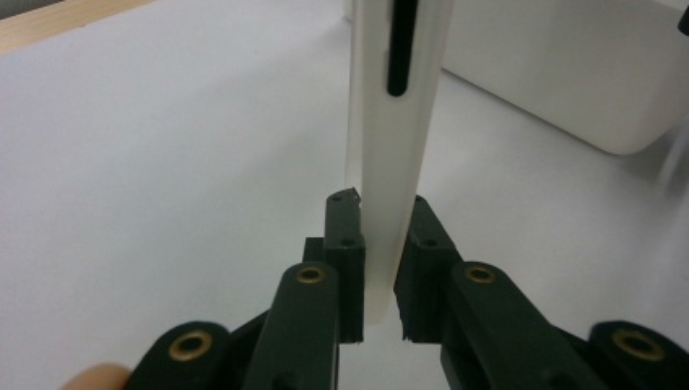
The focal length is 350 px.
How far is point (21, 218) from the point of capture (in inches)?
7.41

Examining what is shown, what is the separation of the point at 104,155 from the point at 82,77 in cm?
8.7

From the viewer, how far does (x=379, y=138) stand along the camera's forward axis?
65 millimetres

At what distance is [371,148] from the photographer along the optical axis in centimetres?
6.7

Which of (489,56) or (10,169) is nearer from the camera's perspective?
(10,169)

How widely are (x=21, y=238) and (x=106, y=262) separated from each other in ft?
0.158

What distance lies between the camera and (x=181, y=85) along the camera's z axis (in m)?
0.262

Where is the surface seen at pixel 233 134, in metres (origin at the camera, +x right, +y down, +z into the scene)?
(-0.075, -0.041, 0.237)

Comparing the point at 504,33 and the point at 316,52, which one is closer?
the point at 504,33

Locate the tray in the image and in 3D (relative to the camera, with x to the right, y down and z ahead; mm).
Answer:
(569, 73), at (145, -78, 226)

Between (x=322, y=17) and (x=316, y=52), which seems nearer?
(x=316, y=52)

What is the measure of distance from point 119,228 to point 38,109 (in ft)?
0.399

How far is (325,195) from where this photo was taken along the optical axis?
21.4 cm

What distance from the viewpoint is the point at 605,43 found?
0.665ft

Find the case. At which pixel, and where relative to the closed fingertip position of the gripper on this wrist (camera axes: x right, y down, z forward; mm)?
(394, 138), offset (0, -18, -48)

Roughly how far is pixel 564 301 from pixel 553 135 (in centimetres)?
13.0

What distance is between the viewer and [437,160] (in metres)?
0.238

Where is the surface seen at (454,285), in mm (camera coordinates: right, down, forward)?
(22, 18, 71)

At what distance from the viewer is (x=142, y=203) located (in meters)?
0.200
